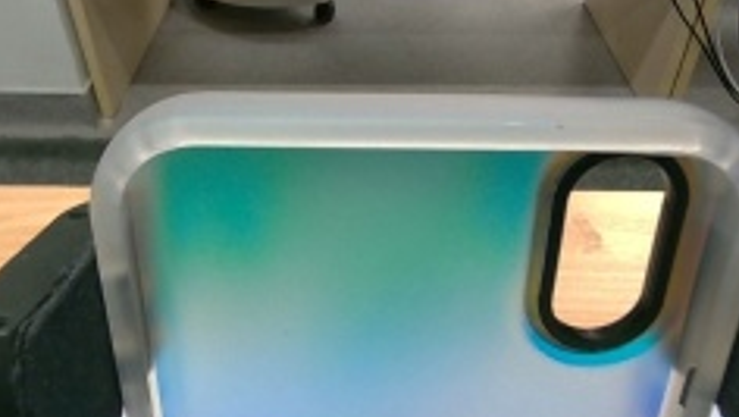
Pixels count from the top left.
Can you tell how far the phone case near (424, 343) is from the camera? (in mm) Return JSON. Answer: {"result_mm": 81}
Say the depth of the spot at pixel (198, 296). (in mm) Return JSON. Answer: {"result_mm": 76}
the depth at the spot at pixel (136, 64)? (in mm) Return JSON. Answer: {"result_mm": 1577}
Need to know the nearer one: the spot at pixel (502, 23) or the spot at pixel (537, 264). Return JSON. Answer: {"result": "spot at pixel (537, 264)"}
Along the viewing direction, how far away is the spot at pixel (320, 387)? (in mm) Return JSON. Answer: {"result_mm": 83}
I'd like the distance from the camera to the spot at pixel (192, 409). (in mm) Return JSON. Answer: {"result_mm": 81}
